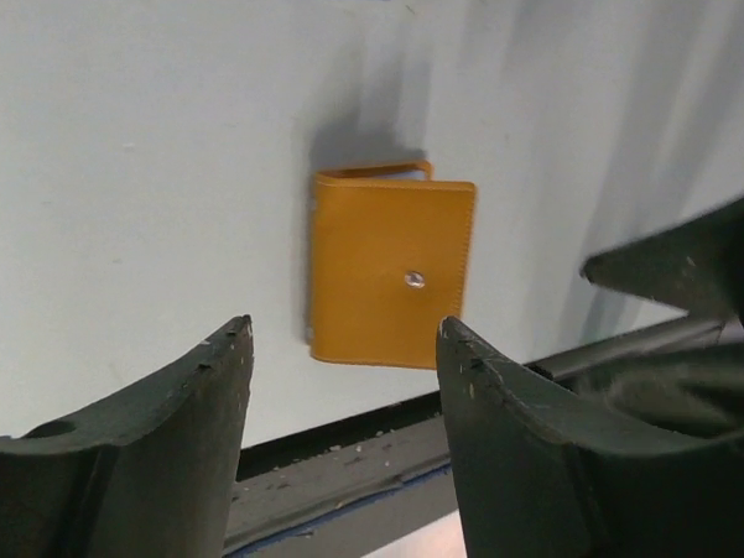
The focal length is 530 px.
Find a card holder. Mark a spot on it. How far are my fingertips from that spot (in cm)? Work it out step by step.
Where the fingertips would meet: pixel (343, 330), depth ≈ 14.9 cm
Card holder: pixel (390, 223), depth ≈ 25.9 cm
Forward = object depth - fingertip depth = 25.9 - 14.9 = 11.0 cm
Right of the fingertips ≈ 2.2 cm
Down from the fingertips ≈ -3.8 cm
Straight-line distance = sqrt(forward^2 + right^2 + down^2) = sqrt(11.0^2 + 2.2^2 + (-3.8)^2) = 11.8 cm
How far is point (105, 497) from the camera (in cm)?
6.0
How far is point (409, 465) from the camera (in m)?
0.404
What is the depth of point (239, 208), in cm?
24.6
